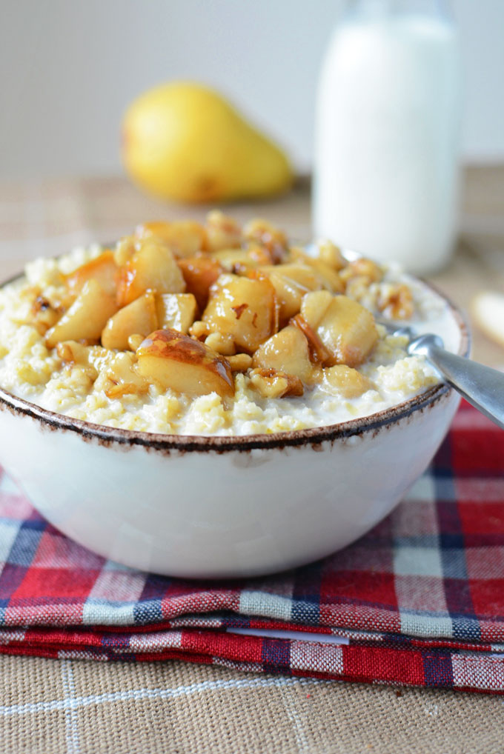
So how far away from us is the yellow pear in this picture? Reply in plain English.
Roughly 67.4 centimetres from the viewpoint.

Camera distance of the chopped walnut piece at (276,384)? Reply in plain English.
Depth: 33.3 centimetres.

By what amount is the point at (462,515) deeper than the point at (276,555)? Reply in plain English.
By about 5.4 centimetres.

